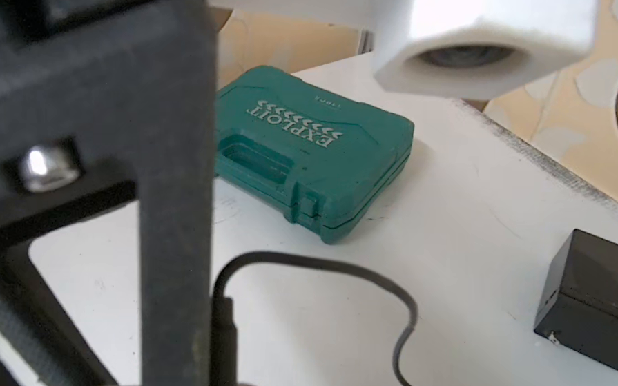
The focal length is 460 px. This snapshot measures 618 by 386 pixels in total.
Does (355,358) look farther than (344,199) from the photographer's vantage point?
No

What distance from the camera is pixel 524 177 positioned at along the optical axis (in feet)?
2.101

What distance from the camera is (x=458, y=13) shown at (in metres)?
0.075

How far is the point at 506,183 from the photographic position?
0.627m

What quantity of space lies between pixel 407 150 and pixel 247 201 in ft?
0.655

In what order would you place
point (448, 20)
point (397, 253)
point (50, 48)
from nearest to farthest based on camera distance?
point (50, 48) < point (448, 20) < point (397, 253)

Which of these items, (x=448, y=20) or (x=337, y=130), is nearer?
(x=448, y=20)

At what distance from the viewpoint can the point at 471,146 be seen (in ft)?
2.237

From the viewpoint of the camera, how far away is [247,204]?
1.788ft

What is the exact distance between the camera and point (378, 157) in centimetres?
55.5

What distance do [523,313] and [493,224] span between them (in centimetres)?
11.5

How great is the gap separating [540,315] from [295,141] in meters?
0.294

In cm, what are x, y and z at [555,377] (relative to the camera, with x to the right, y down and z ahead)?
(20.2, 14.8, 43.0)

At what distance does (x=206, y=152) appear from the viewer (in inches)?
2.35

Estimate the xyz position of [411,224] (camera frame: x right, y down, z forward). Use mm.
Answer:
(109, 36, 553)

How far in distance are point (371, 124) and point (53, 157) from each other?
56.1 cm

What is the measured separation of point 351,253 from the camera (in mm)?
508
